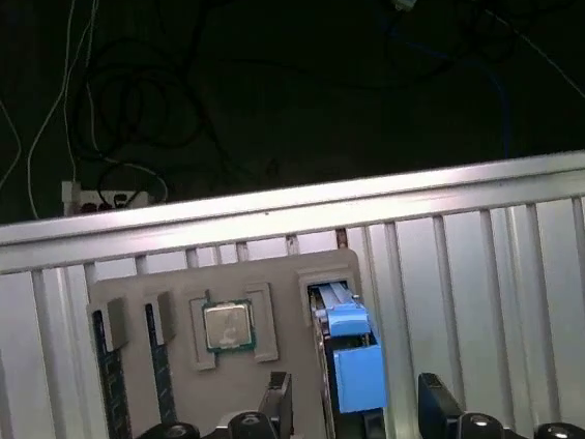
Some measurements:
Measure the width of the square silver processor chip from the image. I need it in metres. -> Just about 0.034 metres.
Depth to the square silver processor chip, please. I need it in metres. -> Close to 0.305 metres.
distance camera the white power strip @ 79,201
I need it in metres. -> About 1.111 metres from the camera.
